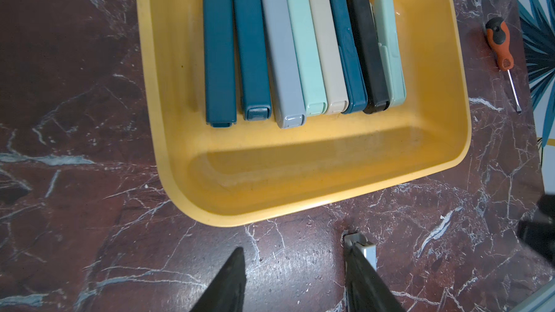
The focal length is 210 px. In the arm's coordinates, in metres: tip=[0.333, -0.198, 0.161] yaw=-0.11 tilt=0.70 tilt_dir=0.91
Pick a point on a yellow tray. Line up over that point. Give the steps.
Yellow tray: at (250, 172)
Spot straight below the gripper: (258, 217)
Gap right in the image: about 0.007 m (measured parallel to the ground, though from here the point appears left of the landing spot)
Gap up in the image: about 0.030 m
Image right, in the arm's axes = (cos(yaw), sin(yaw)) = (cos(-0.11), sin(-0.11)) = (0.994, -0.110)
Image up, in the arm's axes = (-sin(yaw), cos(yaw)) = (0.110, 0.994)
Move = gap right * image right + gap up * image up = 0.007 * (0.994, -0.110) + 0.030 * (0.110, 0.994) = (0.010, 0.029) m
New position = tip + move = (0.333, -0.198) + (0.010, 0.029) = (0.343, -0.169) m
Distance to move = sqrt(0.010^2 + 0.029^2) = 0.031 m
Lined up before moving (within 0.02 m)? 0.031 >= 0.02, so no
